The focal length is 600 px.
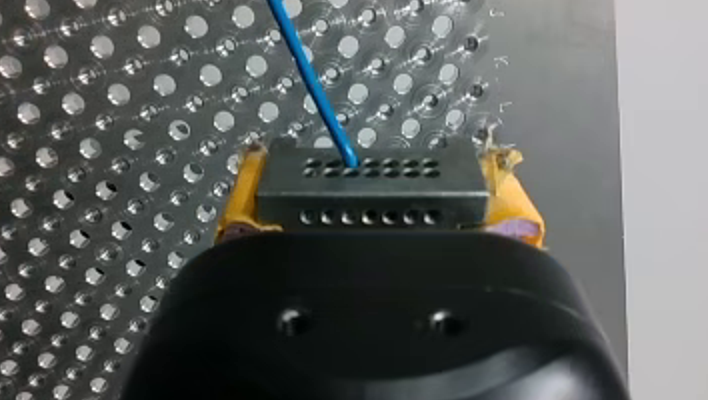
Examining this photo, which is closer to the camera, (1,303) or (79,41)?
(79,41)

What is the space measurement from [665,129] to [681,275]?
0.113 m

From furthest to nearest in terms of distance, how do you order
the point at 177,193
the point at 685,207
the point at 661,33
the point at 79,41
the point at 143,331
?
the point at 685,207 > the point at 661,33 > the point at 143,331 > the point at 177,193 > the point at 79,41

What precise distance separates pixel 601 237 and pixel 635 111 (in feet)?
0.428

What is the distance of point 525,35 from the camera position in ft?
0.841

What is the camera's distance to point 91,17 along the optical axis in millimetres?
246

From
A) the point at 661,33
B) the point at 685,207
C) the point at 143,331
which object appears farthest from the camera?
the point at 685,207

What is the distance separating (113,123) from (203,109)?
40 millimetres

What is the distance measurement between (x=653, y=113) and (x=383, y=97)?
8.54 inches

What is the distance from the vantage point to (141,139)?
0.265m

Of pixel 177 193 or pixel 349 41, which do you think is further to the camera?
pixel 177 193

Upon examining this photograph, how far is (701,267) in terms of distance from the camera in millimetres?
433

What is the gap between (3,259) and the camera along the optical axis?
0.932ft

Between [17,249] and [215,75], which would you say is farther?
[17,249]

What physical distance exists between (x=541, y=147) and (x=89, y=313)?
231 millimetres

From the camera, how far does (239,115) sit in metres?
0.263

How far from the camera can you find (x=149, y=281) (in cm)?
29.0

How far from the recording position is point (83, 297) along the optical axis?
29.4cm

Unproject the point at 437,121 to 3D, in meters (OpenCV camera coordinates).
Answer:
(0.037, -0.035, 0.268)

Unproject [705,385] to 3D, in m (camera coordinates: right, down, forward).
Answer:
(0.276, 0.146, 0.473)

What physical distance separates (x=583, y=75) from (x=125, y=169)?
20.7 centimetres

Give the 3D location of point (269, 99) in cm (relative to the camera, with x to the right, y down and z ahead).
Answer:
(-3.7, -4.4, 26.1)

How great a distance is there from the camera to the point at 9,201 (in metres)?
0.272
